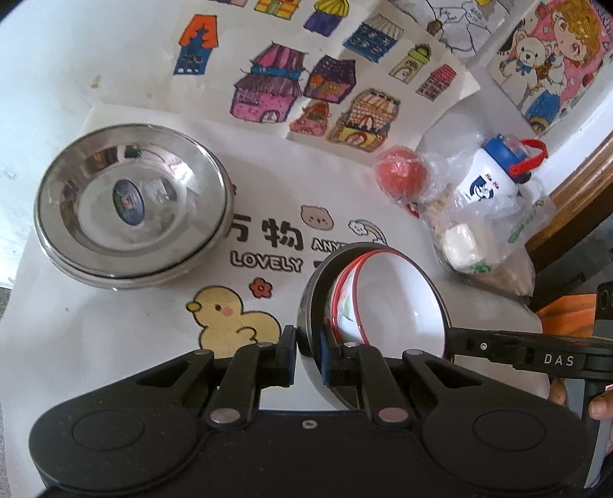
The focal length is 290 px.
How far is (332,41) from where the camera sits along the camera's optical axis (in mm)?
248

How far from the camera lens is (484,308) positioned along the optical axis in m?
0.372

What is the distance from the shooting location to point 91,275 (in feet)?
0.450

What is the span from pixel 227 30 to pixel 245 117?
12.1 centimetres

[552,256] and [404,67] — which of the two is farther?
[552,256]

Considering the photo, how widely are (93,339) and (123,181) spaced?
134 mm

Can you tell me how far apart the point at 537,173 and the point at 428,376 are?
0.677 m

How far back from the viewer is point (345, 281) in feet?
0.511

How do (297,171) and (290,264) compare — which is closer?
(290,264)

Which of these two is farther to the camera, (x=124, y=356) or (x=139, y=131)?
(x=139, y=131)

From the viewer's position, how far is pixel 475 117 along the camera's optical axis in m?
0.356

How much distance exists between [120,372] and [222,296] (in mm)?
96

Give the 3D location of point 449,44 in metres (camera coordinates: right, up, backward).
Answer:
(0.179, 0.280, -0.251)

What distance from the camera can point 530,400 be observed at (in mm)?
51

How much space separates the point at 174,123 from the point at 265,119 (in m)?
0.117

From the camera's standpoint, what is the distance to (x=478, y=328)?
1.118ft

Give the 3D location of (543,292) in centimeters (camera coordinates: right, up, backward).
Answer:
(69.4, -8.6, -63.5)

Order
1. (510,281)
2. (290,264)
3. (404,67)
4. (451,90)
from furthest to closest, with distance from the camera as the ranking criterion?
(510,281) > (451,90) > (404,67) > (290,264)

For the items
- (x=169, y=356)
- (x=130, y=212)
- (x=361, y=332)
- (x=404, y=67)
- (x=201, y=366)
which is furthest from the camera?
(x=404, y=67)

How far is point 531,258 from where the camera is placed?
0.536m

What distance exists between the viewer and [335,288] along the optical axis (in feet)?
0.501

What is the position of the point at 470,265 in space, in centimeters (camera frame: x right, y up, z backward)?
(21.2, -0.2, -33.4)

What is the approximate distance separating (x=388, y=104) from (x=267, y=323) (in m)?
0.322
